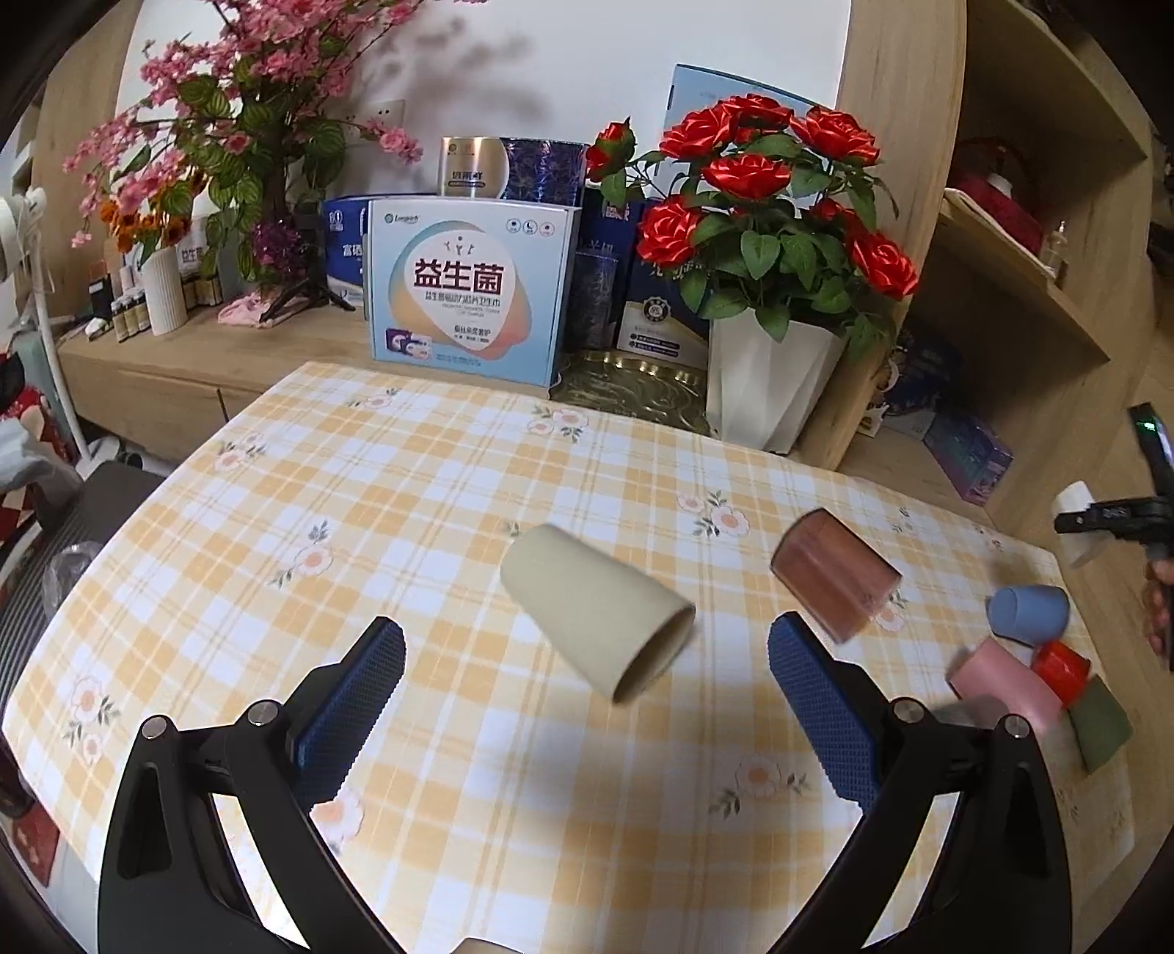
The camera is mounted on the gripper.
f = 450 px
1. If you cut out the brown translucent cup @ [833, 573] and the beige cup @ [595, 610] and pasted them in a row keeping their left-to-right order, which would be leftmost, the beige cup @ [595, 610] or the brown translucent cup @ [833, 573]?
The beige cup
2. Which side of the image centre has room free of the brown translucent cup @ [833, 573], right or left?
Left
